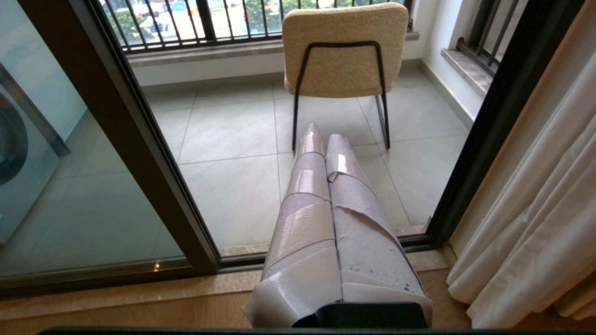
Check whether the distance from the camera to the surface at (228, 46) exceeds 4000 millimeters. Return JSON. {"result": false}
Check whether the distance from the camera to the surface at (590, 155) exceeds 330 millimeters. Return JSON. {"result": true}
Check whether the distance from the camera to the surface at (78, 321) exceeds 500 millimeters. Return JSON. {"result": true}
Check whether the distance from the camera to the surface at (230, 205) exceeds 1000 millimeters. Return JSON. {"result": true}
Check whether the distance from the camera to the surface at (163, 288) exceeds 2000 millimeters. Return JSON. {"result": false}
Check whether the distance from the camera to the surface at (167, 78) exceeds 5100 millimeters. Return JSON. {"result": false}
